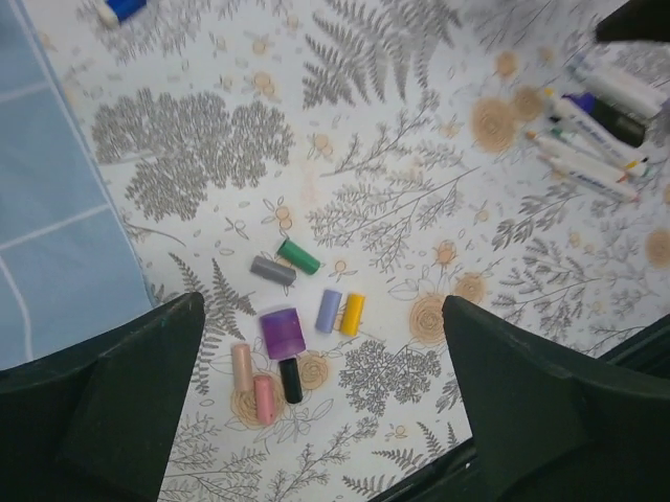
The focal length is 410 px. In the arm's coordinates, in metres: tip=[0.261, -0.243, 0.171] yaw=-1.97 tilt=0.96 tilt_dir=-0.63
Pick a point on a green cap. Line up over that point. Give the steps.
Green cap: pixel (289, 250)
Spot straight below the gripper: (261, 288)
Gap right in the picture ≈ 0.018 m
Gap up in the picture ≈ 0.027 m
Picture right, in the arm's axes = (cos(yaw), sin(yaw)) = (cos(-1.97), sin(-1.97)) = (-0.389, -0.921)
Picture up, in the arm's axes = (-sin(yaw), cos(yaw)) = (0.921, -0.389)
Move = gap right × picture right + gap up × picture up = 0.018 × (-0.389, -0.921) + 0.027 × (0.921, -0.389) = (0.018, -0.027) m
Goal = tip + move = (0.261, -0.243) + (0.018, -0.027) = (0.279, -0.270) m
Distance to move = √(0.018² + (-0.027)²) = 0.032 m
Lined up to begin with (within 0.02 m)? 0.032 ≥ 0.02, so no
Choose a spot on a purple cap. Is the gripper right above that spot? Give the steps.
Purple cap: pixel (280, 326)
Spot straight below the gripper: (261, 288)
Gap right in the picture ≈ 0.010 m
Gap up in the picture ≈ -0.025 m
Picture right, in the arm's axes = (cos(yaw), sin(yaw)) = (cos(-1.97), sin(-1.97)) = (-0.389, -0.921)
Picture up, in the arm's axes = (-sin(yaw), cos(yaw)) = (0.921, -0.389)
Move = gap right × picture right + gap up × picture up = 0.010 × (-0.389, -0.921) + (-0.025) × (0.921, -0.389) = (-0.027, 0.001) m
Goal = tip + move = (0.261, -0.243) + (-0.027, 0.001) = (0.234, -0.242) m
Distance to move = √((-0.027)² + 0.001²) = 0.027 m
Lined up (within 0.02 m)? 0.027 ≥ 0.02, so no
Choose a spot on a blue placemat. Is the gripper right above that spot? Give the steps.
Blue placemat: pixel (70, 276)
Spot straight below the gripper: (261, 288)
Gap right in the picture ≈ -0.122 m
Gap up in the picture ≈ 0.008 m
Picture right, in the arm's axes = (cos(yaw), sin(yaw)) = (cos(-1.97), sin(-1.97)) = (-0.389, -0.921)
Picture up, in the arm's axes = (-sin(yaw), cos(yaw)) = (0.921, -0.389)
Move = gap right × picture right + gap up × picture up = -0.122 × (-0.389, -0.921) + 0.008 × (0.921, -0.389) = (0.055, 0.109) m
Goal = tip + move = (0.261, -0.243) + (0.055, 0.109) = (0.316, -0.134) m
Distance to move = √(0.055² + 0.109²) = 0.122 m
Lined up (within 0.02 m)? 0.122 ≥ 0.02, so no
